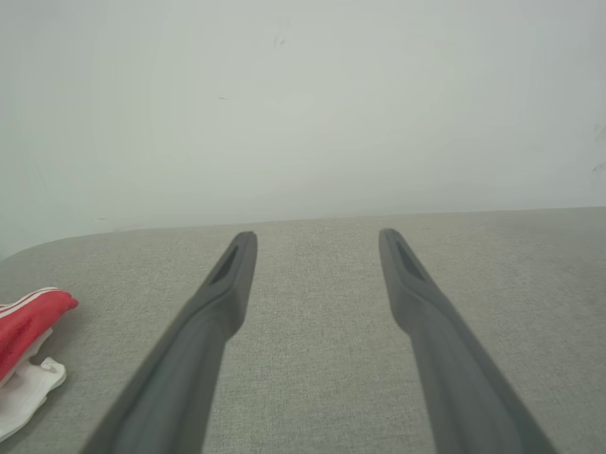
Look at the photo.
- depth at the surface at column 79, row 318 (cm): 31
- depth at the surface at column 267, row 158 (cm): 61
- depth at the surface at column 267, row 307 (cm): 31
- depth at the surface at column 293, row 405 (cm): 22
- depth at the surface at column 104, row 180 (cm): 62
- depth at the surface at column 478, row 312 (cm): 29
